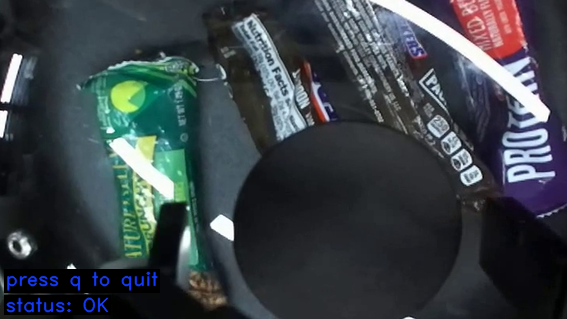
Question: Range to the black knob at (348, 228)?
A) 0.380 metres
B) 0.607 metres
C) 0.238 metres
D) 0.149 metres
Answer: D

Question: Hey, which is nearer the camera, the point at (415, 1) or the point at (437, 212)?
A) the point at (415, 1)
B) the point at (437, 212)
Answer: B

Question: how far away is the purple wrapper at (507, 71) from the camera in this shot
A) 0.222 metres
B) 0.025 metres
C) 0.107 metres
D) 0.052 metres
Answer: A

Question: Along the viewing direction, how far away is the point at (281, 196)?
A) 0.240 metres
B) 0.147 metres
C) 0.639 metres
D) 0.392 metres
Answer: B

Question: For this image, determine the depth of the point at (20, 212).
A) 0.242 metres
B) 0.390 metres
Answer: A

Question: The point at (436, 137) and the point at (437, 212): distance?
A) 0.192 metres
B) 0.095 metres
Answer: B

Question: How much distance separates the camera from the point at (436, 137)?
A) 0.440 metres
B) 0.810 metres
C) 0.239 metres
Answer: C

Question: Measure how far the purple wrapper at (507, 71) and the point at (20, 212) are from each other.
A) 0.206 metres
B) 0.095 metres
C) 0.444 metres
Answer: A

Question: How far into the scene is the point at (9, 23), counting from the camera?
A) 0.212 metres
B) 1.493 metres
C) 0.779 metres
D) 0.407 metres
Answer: A

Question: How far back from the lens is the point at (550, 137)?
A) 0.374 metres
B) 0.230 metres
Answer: B

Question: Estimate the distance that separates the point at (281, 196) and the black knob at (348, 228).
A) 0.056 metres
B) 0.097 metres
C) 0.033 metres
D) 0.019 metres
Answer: D

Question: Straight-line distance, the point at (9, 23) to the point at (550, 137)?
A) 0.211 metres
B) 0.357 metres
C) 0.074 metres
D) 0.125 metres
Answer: A

